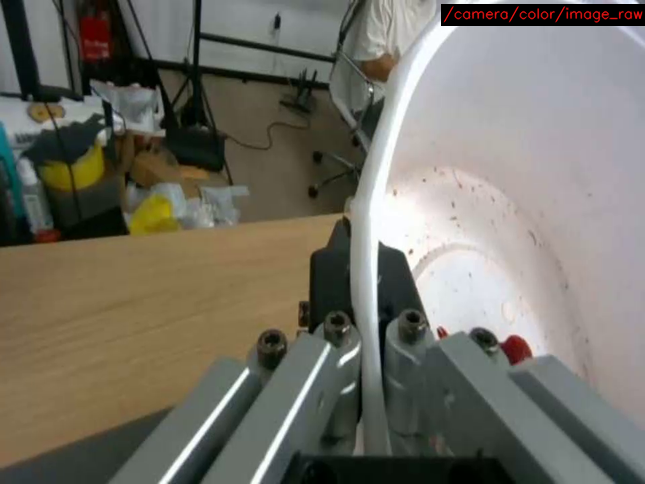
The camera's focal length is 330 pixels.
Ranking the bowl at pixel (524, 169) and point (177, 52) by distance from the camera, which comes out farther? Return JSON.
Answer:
{"estimate": "point (177, 52)"}
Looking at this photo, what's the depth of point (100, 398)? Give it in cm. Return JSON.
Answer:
{"estimate_cm": 41.5}
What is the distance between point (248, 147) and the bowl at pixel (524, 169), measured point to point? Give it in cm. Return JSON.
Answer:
{"estimate_cm": 224.0}
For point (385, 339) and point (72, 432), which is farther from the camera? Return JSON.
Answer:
{"estimate": "point (72, 432)"}
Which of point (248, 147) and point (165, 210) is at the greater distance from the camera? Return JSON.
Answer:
{"estimate": "point (248, 147)"}
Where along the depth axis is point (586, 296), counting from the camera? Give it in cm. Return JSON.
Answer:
{"estimate_cm": 21.5}
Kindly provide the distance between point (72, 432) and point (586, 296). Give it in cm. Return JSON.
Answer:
{"estimate_cm": 52.5}
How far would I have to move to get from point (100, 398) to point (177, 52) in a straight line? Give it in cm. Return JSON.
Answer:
{"estimate_cm": 251.6}
